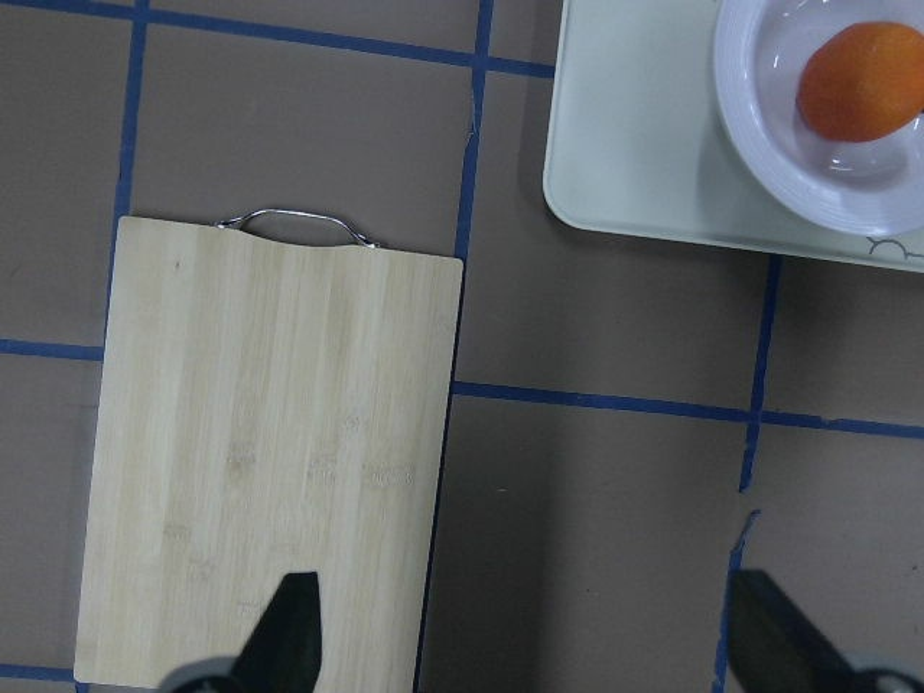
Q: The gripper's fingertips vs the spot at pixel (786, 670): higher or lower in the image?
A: higher
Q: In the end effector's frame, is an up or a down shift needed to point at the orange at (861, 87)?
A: up
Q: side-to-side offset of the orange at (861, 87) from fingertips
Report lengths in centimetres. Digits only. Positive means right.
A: +24.2
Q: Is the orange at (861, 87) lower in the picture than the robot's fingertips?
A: no
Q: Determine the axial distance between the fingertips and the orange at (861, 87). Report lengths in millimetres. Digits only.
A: 299
